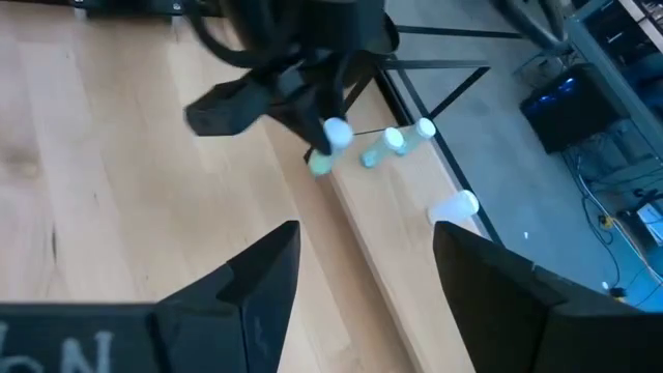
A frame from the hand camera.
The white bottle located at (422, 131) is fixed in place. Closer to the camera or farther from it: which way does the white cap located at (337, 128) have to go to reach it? farther
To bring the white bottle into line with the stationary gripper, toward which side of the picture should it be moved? left
